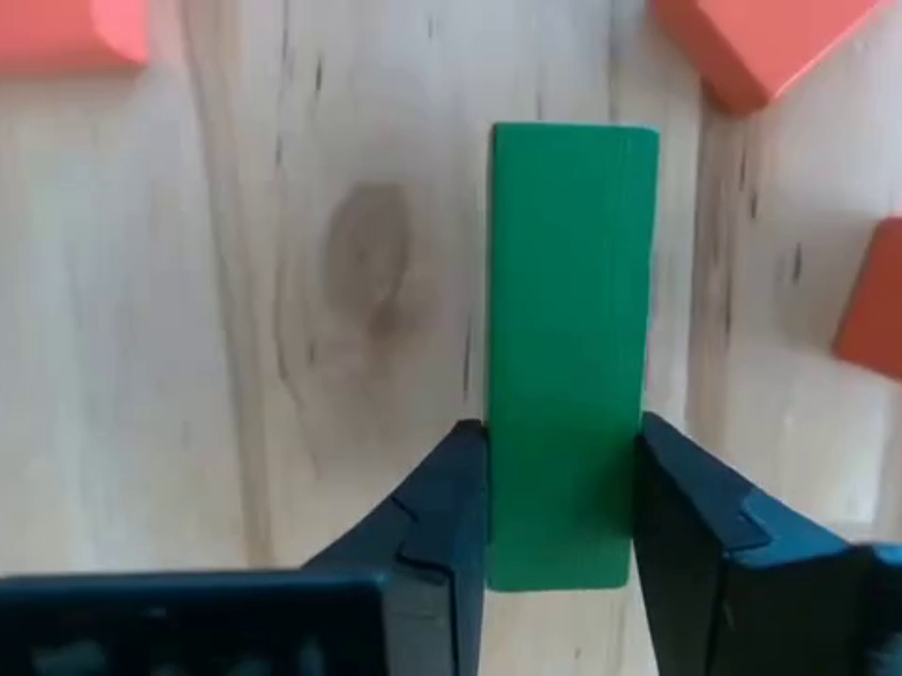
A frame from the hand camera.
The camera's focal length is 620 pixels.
the green block at (x=570, y=169) real-world length ... 7.6 centimetres
the green block at (x=570, y=169) real width ... 2.5 centimetres
